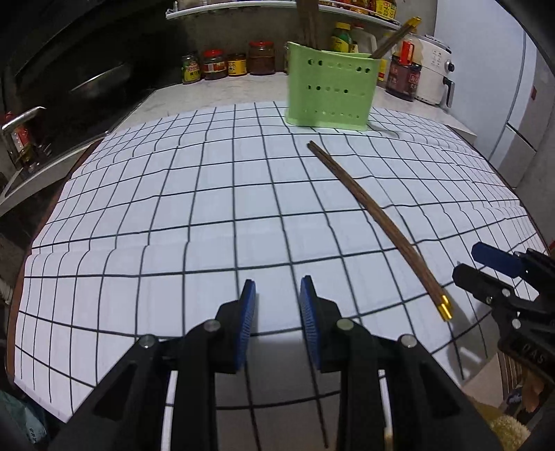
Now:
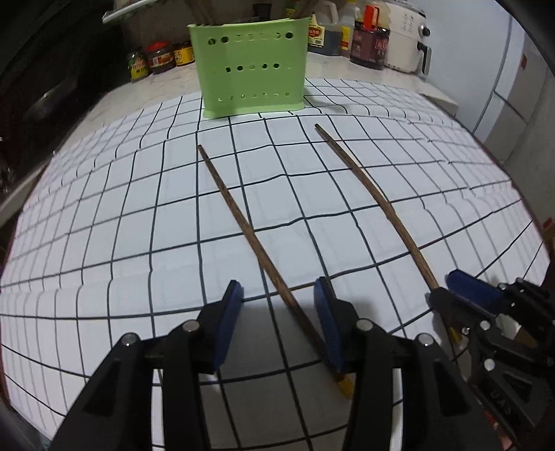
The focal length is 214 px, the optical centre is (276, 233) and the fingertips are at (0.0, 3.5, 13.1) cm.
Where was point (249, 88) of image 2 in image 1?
[330, 106]
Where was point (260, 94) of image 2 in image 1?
[337, 113]
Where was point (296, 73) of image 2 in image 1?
[366, 101]
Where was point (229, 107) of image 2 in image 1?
[312, 119]
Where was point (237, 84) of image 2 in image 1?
[322, 101]
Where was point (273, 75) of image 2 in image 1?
[350, 100]
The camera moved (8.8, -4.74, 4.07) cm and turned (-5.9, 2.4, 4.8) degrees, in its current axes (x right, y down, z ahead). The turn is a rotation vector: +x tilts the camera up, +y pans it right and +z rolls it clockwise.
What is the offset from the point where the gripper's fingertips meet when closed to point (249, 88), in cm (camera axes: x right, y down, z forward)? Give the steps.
Same point in image 1: (330, 106)
Lens distortion: too large to triangulate
Depth by eye ≈ 21.8 cm
Right of the camera ≈ -3.4 cm
Down from the camera ≈ -18.0 cm
Offset = (right, down, depth) − fingertips = (-3.4, -18.0, 21.8) − (0.0, 3.5, 13.1) = (-3.4, -21.5, 8.7) cm
Between the fingers? no
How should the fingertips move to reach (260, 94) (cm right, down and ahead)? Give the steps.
Same point in image 1: (337, 113)
Lens distortion: too large to triangulate
Depth by eye ≈ 22.8 cm
Right of the camera ≈ -2.1 cm
Down from the camera ≈ -17.7 cm
Offset = (right, down, depth) − fingertips = (-2.1, -17.7, 22.8) − (0.0, 3.5, 13.1) = (-2.1, -21.2, 9.7) cm
Between the fingers? no
